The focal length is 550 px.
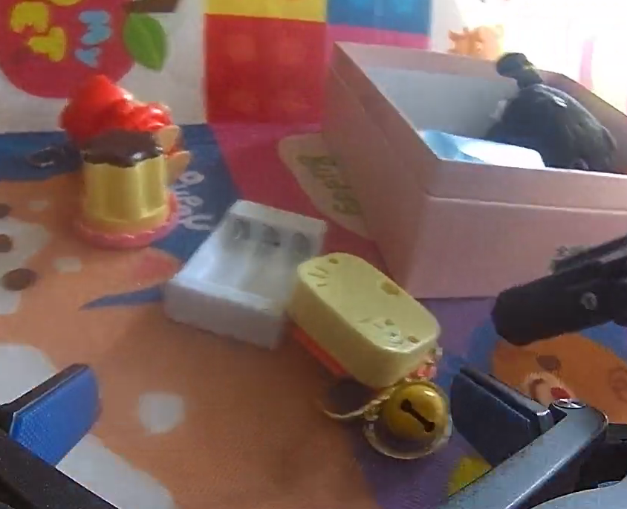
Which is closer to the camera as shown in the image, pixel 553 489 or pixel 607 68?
pixel 553 489

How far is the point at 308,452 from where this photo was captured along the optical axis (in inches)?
6.90

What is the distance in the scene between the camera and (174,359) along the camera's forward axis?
201 millimetres

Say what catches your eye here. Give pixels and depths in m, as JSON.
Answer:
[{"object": "white battery holder", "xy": [243, 260], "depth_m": 0.237}, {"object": "pudding toy", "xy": [122, 186], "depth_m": 0.242}, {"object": "yellow cheese-shaped toy", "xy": [362, 313], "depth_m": 0.191}, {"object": "gold bell", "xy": [412, 413], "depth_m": 0.176}]

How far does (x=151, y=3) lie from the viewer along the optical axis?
0.371 metres

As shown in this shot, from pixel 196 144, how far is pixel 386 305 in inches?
8.32

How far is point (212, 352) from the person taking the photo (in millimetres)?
206

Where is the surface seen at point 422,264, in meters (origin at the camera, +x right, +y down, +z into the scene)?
(0.047, 0.005, 0.237)

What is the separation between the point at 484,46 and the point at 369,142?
10.40 inches

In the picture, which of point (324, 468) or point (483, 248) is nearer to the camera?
point (324, 468)

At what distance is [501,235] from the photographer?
0.236 m

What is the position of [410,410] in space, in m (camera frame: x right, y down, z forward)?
(0.032, 0.051, 0.176)

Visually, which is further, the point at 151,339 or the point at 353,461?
the point at 151,339

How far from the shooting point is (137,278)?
236mm

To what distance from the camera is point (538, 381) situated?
0.215 m

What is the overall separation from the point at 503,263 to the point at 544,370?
0.053 m

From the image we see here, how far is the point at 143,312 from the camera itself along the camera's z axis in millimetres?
219

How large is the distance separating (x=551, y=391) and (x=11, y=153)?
0.333 meters
